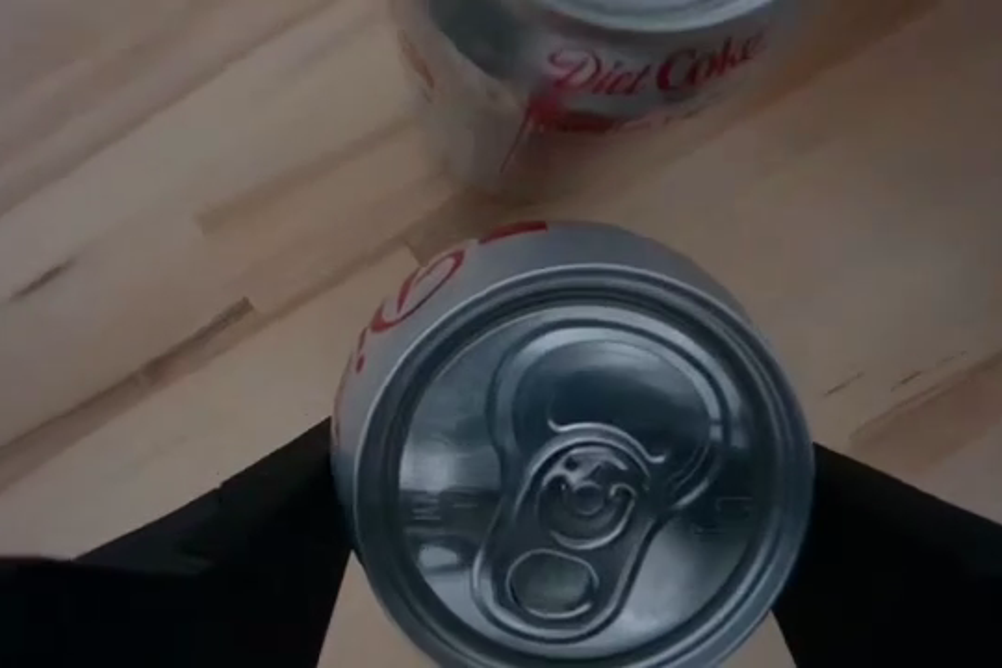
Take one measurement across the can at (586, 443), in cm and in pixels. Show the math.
Real size ≈ 6.3 cm
Opposite edges: (334, 443), (809, 443)
Apparent size = 809 - 334 = 475 px
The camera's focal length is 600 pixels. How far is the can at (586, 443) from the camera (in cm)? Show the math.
Depth = focal length × real size / apparent size = 600 × 6.3 / 475 = 8.0 cm
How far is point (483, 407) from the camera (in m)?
0.077
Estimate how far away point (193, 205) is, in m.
0.180
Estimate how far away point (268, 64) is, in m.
0.176
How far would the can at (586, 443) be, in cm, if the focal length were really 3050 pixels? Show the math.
Depth = focal length × real size / apparent size = 3050 × 6.3 / 475 = 40.5 cm
